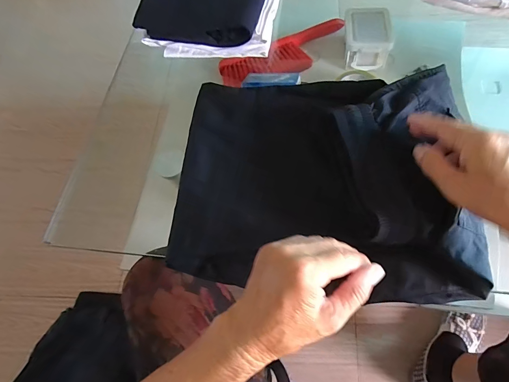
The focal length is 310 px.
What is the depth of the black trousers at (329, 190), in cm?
37.8
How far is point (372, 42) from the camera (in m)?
0.647
